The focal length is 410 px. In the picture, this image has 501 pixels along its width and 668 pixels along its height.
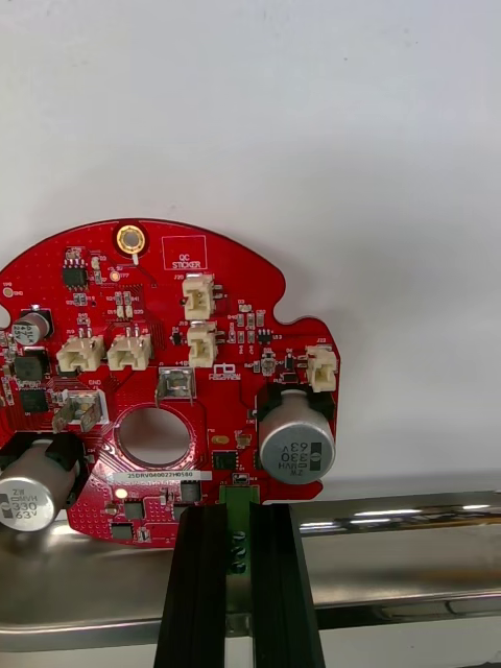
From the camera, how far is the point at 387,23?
9.4 cm

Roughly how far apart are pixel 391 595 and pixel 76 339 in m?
0.12

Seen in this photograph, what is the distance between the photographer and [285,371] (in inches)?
3.94

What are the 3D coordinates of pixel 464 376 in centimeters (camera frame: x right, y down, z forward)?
(7.2, 1.7, 13.2)

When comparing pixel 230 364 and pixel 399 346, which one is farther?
pixel 399 346

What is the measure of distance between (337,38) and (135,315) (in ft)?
0.26

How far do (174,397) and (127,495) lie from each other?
3.3 centimetres

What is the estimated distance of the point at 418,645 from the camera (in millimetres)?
190

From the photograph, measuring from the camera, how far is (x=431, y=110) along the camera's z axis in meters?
0.10

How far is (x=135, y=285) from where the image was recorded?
0.303 ft

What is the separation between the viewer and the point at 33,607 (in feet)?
0.39

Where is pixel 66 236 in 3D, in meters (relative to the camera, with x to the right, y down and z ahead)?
(-0.038, -0.019, 0.089)

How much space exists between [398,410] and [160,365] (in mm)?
81

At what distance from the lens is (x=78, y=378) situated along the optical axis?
0.10 meters

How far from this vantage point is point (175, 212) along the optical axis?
0.10m

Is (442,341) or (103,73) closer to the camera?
(103,73)

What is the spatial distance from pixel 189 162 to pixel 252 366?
52 mm

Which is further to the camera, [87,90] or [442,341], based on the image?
[442,341]

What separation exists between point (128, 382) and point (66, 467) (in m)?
0.02

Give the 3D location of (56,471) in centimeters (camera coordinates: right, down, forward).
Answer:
(-4.1, 3.3, 9.1)

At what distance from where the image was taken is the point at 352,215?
0.357ft
